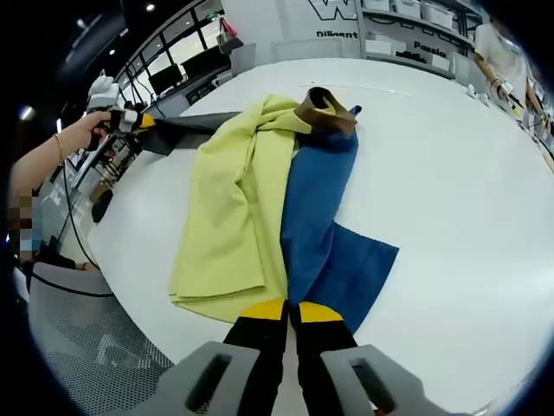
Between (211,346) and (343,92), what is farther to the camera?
(343,92)

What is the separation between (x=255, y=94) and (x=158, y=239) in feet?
1.43

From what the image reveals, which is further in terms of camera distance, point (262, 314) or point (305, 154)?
point (305, 154)

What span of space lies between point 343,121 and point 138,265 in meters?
0.31

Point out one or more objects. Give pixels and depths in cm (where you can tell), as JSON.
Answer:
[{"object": "brown collar", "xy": [327, 106], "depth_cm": 20.2}, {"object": "white round-edged table", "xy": [450, 173]}]

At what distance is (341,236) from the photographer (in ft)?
0.46

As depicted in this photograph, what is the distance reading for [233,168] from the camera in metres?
0.19

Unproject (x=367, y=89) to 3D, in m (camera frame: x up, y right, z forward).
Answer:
(0.299, 0.187, 0.321)

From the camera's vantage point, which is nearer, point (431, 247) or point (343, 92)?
point (431, 247)

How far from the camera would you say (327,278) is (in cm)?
12.2

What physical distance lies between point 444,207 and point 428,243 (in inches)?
2.00

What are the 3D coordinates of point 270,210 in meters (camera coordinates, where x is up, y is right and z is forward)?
(0.006, -0.015, 0.156)

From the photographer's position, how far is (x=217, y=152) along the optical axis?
0.21m

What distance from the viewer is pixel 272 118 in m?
0.22

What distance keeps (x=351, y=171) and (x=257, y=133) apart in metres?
0.13

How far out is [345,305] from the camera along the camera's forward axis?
11.0 cm

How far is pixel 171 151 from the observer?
323 mm

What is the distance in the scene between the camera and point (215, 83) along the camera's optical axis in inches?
66.04
